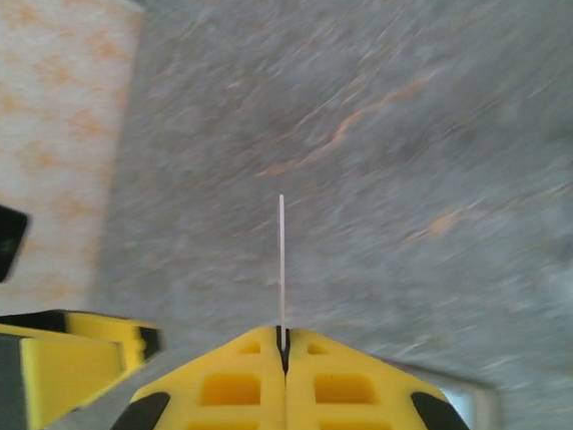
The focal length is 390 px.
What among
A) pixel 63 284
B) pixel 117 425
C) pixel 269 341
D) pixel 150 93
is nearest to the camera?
pixel 117 425

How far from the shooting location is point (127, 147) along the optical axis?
59.7 cm

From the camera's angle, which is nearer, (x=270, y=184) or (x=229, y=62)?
(x=270, y=184)

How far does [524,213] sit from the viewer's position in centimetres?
21.8

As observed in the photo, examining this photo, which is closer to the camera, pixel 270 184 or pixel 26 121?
pixel 270 184

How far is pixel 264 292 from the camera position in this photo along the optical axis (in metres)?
0.352

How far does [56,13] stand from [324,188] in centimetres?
57.6

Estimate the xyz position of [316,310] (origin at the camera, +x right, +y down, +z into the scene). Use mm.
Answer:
(23, 75, 310)

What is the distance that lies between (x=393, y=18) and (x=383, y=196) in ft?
0.456

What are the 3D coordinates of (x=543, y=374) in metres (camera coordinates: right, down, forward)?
(0.133, 0.082, 0.203)

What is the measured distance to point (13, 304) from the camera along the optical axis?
609mm

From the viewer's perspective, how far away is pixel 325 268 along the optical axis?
309 millimetres

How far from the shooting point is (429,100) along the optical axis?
0.872 feet

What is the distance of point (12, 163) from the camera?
591mm

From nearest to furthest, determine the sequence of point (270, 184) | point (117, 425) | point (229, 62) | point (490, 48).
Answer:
point (117, 425), point (490, 48), point (270, 184), point (229, 62)

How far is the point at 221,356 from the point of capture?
0.077 metres

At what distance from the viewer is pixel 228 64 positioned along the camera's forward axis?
1.445 ft

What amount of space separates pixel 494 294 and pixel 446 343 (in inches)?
1.66

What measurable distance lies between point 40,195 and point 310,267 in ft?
1.687

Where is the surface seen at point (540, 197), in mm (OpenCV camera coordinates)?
(140, -9, 213)

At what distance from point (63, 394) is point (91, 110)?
614 mm

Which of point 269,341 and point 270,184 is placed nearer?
point 269,341

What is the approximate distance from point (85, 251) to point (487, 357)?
64.3cm
